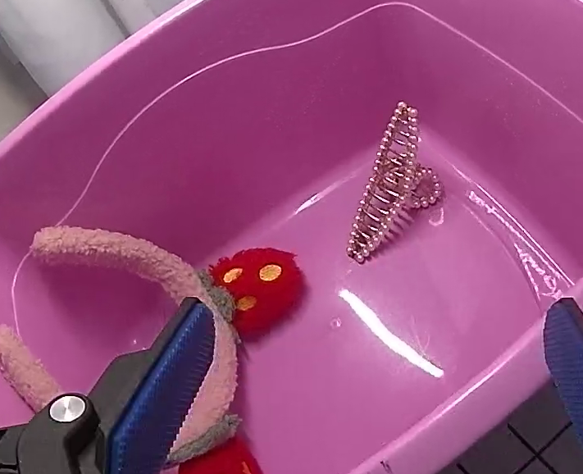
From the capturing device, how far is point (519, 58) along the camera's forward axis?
0.244 meters

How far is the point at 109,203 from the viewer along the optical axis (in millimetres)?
315

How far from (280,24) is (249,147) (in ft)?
0.286

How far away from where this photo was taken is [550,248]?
1.007 feet

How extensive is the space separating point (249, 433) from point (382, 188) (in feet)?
0.623

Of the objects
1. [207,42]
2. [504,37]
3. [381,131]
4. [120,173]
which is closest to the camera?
[504,37]

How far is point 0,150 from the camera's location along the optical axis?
25.7 cm

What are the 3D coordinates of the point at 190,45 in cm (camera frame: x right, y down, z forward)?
(-6.1, -10.8, 27.4)

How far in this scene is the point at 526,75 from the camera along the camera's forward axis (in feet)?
0.811

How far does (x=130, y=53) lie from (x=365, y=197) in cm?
18.2

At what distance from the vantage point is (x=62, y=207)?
29.8cm

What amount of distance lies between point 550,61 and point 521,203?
0.407 ft

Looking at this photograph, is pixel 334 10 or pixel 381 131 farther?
pixel 381 131

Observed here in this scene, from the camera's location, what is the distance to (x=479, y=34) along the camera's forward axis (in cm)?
26.4

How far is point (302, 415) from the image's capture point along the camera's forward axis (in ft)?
1.034

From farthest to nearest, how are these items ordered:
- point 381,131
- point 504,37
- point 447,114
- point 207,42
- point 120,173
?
1. point 381,131
2. point 447,114
3. point 120,173
4. point 207,42
5. point 504,37

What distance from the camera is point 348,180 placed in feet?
1.275

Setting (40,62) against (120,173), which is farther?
(40,62)

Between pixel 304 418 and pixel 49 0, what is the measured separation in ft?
1.252

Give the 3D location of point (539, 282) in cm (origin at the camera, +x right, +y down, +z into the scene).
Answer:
(16.0, 3.3, 30.2)

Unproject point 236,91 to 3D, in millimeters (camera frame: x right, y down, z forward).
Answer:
(-36, -90, 309)

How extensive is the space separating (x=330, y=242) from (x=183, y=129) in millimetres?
133

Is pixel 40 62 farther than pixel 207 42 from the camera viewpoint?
Yes
